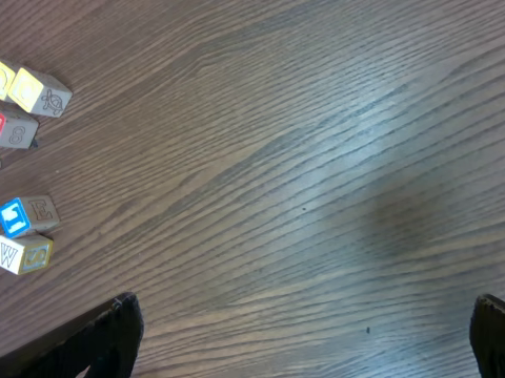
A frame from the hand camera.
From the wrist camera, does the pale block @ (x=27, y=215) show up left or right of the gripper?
Left
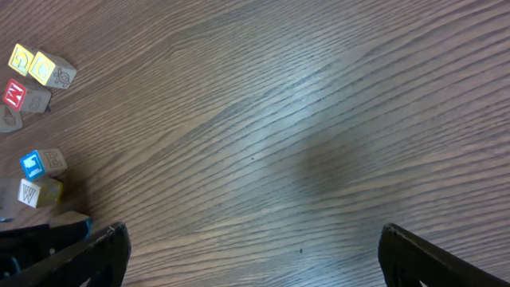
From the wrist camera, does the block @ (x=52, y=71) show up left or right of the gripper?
Left
